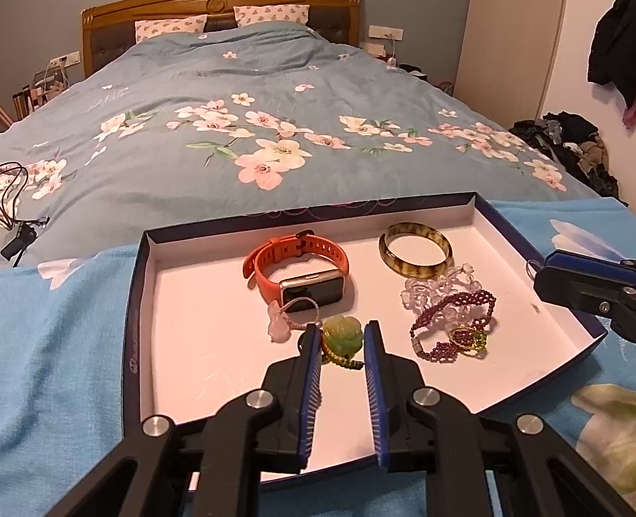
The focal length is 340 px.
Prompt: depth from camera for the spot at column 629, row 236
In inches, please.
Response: The spot at column 629, row 236 sits about 12.6 in away.

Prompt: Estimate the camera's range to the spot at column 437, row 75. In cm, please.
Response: About 222.6 cm.

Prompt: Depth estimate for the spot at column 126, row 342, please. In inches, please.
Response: Looks like 6.4 in.

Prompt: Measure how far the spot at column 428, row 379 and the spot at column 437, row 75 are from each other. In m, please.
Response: Around 2.652 m.

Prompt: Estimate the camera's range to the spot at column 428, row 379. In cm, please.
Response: I'd say 19.0 cm.

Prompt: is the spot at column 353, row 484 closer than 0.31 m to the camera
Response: Yes

